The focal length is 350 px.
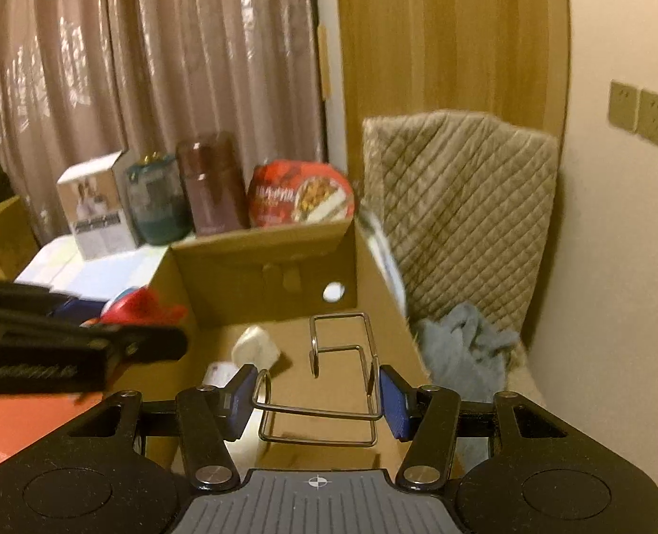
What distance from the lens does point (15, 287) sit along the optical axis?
0.463ft

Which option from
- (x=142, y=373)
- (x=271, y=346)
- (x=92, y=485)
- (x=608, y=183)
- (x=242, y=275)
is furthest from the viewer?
(x=608, y=183)

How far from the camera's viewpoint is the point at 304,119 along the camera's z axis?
1.388 metres

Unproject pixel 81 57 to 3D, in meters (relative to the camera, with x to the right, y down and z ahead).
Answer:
(-1.078, -0.962, 1.084)

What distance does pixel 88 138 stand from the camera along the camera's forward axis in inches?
50.83

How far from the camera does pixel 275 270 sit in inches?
15.62

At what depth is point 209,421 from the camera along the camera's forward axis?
74mm

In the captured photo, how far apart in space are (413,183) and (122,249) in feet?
1.883

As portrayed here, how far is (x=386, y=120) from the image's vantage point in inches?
23.23

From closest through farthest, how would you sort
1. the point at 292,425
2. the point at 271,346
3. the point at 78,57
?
the point at 292,425
the point at 271,346
the point at 78,57

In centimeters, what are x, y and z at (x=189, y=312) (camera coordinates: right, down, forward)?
(-16.8, 5.3, 40.4)

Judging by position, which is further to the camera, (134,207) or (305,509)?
(134,207)

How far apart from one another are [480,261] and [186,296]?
0.576 meters

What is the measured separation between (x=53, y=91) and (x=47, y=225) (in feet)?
2.407

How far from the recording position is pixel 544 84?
0.572 m

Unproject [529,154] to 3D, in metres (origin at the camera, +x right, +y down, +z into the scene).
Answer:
(0.395, -0.226, 0.595)

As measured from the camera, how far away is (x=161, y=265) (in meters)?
0.340

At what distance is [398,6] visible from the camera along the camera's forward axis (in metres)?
0.503

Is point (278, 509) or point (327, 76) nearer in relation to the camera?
point (278, 509)

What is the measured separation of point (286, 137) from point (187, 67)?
534mm

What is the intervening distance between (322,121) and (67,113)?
1.207 m

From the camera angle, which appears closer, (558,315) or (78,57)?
(558,315)

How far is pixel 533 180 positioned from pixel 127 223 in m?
0.797
